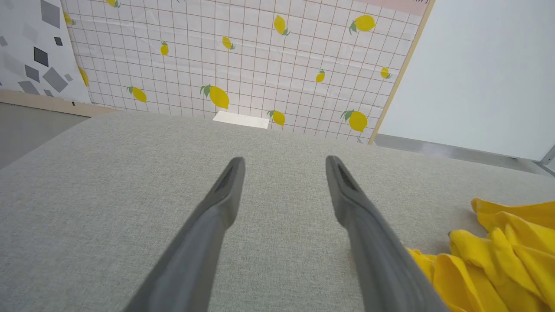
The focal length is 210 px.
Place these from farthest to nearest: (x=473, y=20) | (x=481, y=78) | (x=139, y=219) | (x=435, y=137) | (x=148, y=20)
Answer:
(x=435, y=137) > (x=481, y=78) > (x=473, y=20) > (x=148, y=20) > (x=139, y=219)

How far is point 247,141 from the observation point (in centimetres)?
34.7

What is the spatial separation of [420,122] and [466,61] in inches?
13.09

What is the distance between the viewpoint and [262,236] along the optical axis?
0.200m

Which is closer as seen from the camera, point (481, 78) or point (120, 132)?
point (120, 132)

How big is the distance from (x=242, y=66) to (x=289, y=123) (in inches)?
11.90

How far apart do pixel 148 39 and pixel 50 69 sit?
0.481 meters

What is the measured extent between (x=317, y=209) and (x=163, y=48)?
0.847 meters

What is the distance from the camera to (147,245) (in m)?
0.178

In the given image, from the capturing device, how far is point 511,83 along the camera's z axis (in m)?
0.968

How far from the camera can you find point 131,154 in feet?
0.909

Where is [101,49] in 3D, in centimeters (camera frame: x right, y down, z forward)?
(-67.4, -37.9, 79.3)

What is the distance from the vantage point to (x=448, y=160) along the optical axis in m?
0.419

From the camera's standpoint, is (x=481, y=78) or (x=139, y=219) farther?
(x=481, y=78)

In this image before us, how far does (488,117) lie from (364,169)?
4.096ft

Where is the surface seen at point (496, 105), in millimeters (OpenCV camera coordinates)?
(1125, -217, 1029)

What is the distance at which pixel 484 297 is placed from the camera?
0.152 m

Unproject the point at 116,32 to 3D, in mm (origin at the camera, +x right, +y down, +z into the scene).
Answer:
(-589, -426, 759)

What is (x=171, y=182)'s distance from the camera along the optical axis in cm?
24.3

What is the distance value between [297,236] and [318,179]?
0.097 metres

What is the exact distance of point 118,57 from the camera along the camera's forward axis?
0.809 m

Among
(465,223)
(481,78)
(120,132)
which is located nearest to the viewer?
(465,223)
